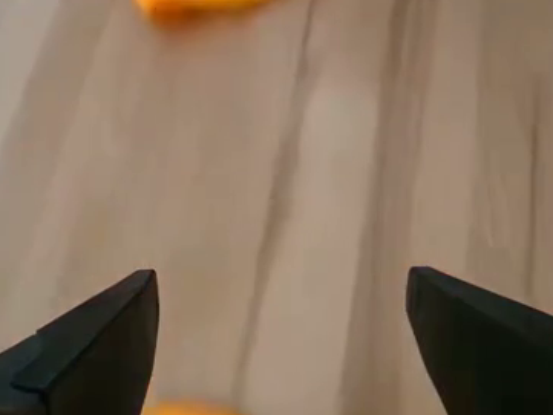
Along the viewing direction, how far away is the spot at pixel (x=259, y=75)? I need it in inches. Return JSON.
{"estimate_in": 12.2}
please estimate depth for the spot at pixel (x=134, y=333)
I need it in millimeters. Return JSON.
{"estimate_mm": 90}
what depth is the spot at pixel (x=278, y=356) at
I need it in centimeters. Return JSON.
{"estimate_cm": 24.0}
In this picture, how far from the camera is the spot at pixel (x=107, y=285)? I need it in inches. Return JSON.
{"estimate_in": 10.6}
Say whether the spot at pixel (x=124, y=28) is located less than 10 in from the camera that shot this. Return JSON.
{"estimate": false}
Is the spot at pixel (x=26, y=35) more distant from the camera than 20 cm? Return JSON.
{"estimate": true}
